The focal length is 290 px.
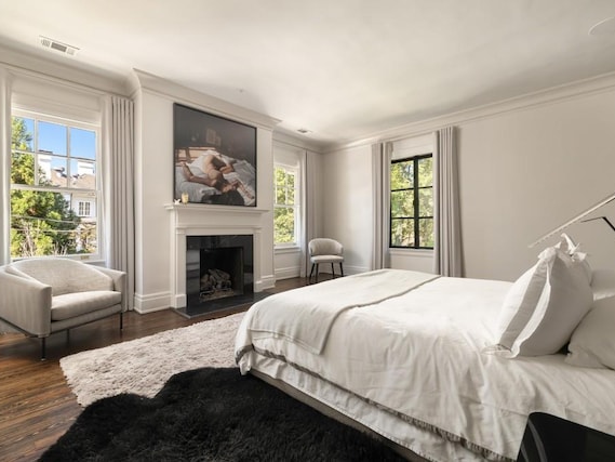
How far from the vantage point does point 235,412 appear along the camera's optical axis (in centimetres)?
159

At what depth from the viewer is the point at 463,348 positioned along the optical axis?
1.14 m

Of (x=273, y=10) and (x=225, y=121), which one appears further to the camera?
(x=225, y=121)

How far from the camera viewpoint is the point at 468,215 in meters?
4.44

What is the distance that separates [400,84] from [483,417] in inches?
147

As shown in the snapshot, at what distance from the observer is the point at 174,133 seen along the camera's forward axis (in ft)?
12.7

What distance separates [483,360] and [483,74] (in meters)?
3.61

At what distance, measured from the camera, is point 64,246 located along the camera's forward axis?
11.5 ft

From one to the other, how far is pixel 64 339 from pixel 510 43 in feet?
16.8

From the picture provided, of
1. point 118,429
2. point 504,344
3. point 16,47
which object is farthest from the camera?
point 16,47

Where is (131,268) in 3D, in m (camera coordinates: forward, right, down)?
(3.79, -2.22, 0.48)

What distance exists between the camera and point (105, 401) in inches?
67.8

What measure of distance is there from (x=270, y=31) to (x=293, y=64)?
1.91 ft

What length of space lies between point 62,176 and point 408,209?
5.06 meters

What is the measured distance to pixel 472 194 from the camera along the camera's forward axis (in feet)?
14.5

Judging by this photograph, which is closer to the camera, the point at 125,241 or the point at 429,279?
the point at 429,279

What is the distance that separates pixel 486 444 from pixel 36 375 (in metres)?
2.79

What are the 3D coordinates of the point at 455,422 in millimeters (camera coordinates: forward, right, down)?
(1062, 555, 714)

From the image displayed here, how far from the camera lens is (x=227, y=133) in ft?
14.4

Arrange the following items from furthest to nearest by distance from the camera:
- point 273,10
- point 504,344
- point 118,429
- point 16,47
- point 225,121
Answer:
point 225,121 → point 16,47 → point 273,10 → point 118,429 → point 504,344

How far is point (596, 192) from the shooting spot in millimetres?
3445

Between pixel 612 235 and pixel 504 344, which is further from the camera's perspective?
pixel 612 235

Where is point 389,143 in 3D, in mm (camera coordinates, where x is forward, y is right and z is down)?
(5408, 1558, -1648)
